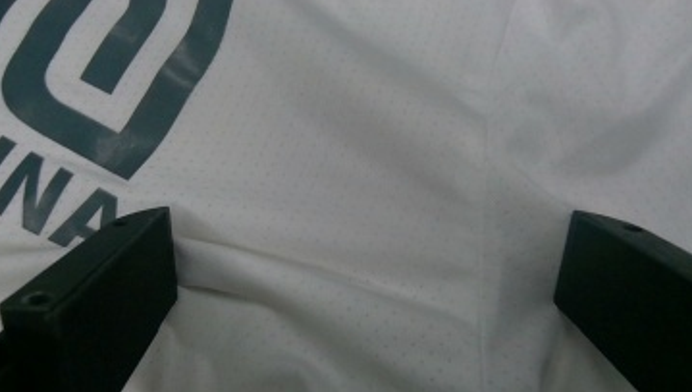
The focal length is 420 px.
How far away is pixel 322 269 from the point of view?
99 millimetres

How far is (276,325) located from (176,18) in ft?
0.296

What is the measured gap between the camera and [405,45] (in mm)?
113

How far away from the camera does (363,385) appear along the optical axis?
94 millimetres

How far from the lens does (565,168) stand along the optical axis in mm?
105

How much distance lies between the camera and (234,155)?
0.107 meters

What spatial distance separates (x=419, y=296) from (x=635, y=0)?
0.101m

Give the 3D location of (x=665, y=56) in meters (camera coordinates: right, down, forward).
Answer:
(0.083, -0.036, 0.113)

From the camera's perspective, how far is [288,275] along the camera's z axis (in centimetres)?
9.6

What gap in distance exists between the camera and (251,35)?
0.382 ft

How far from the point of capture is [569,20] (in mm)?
116

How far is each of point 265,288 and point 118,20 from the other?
0.295ft

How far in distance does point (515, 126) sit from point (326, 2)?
6.1 centimetres

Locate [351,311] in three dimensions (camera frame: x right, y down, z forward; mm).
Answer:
(1, 26, 94)

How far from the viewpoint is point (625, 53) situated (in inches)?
4.44

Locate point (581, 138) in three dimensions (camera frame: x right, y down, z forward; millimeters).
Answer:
(58, -14, 107)

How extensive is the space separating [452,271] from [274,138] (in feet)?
0.181

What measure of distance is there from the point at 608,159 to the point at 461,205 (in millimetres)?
39
